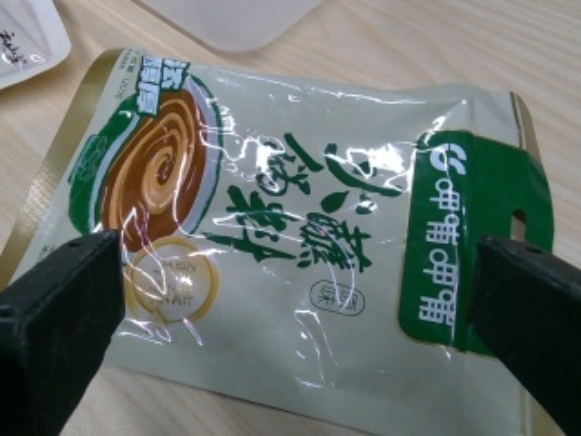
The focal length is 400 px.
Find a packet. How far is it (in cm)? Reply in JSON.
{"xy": [302, 195], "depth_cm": 13.4}
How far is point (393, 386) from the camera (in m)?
0.11
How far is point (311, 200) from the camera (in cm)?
13.4
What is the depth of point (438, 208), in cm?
12.9
